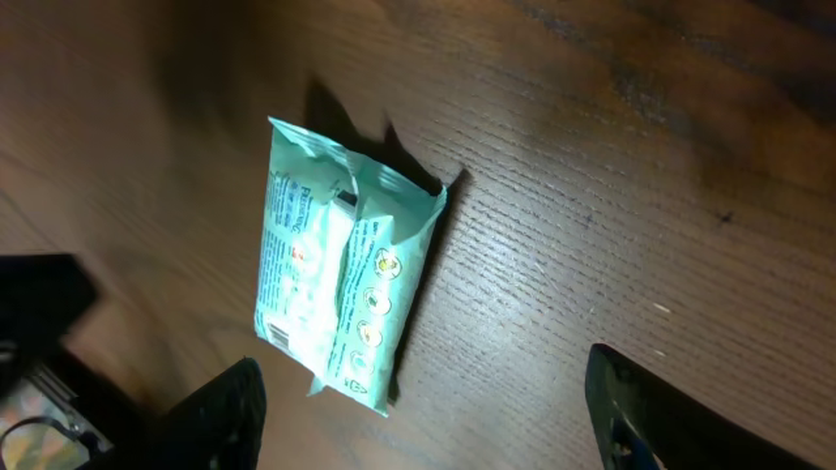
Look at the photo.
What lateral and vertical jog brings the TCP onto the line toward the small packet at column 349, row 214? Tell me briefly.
Approximately 0.024 m to the left and 0.012 m up.
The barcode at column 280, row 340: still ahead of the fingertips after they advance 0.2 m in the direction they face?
No
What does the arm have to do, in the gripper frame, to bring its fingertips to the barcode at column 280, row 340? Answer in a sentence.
Using the gripper's own axes, the move from the fingertips to the barcode at column 280, row 340 is 0.066 m to the left, 0.062 m down and 0.094 m forward.
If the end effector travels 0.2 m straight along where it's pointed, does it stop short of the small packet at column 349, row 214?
No
